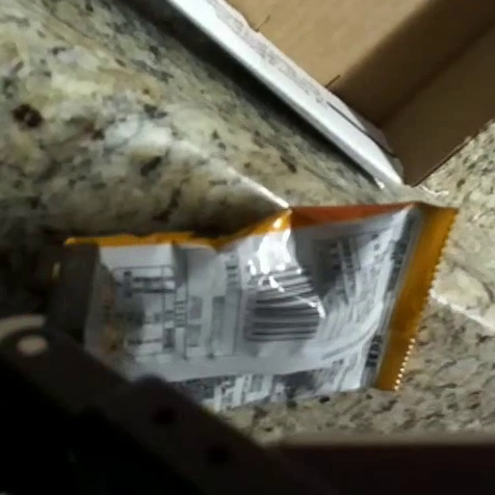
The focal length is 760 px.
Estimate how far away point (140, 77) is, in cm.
19.9
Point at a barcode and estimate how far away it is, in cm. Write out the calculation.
Pixel: (287, 313)
Edge pixels: (253, 305), (322, 303)
Apparent size = √((322 - 253)² + (305 - 303)²) = 69 px
Real size ≈ 1.9 cm
Distance from the camera = focal length × real size / apparent size = 760 × 1.9 / 69 = 20.9 cm
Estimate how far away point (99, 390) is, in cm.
9.9
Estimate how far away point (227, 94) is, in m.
0.29
